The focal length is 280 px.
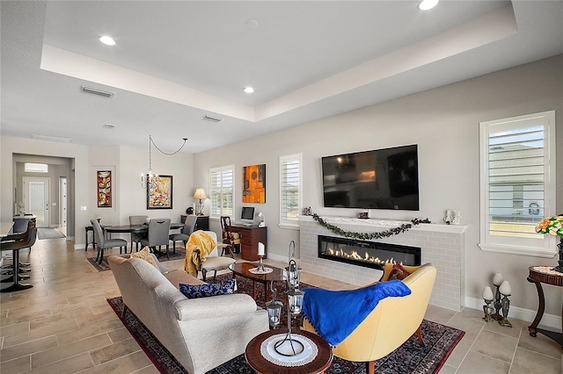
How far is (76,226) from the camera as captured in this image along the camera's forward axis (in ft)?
25.4

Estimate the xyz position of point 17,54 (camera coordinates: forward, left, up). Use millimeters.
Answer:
(2900, 2694, 1349)

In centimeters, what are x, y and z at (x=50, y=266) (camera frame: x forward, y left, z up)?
(575, 467, -161)

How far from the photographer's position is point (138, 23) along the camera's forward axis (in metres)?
2.82

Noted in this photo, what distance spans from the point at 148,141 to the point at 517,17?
749 centimetres

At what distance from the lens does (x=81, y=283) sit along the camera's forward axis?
4.66m

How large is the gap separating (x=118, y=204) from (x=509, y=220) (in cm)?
876

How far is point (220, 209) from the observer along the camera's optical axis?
8242mm

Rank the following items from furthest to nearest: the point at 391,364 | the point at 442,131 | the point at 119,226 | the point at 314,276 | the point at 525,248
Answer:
the point at 119,226
the point at 314,276
the point at 442,131
the point at 525,248
the point at 391,364

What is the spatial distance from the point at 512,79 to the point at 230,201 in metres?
6.37

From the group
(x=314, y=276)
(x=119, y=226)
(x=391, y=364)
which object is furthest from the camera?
(x=119, y=226)

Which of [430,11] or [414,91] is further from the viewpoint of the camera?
[414,91]

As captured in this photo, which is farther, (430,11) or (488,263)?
(488,263)

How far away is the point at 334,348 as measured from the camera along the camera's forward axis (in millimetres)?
2078

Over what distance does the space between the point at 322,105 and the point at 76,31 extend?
3.24 metres

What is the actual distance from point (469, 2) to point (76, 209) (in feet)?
30.5

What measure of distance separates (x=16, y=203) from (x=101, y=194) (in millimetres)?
5633

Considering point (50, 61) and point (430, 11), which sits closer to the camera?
point (430, 11)

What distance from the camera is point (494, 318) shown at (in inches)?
127

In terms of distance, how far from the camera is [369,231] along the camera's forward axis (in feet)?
14.3

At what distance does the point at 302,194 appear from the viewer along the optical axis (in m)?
5.71

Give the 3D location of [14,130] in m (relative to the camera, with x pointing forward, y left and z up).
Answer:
(6.23, 5.84, 1.24)

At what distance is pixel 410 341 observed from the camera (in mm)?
2779
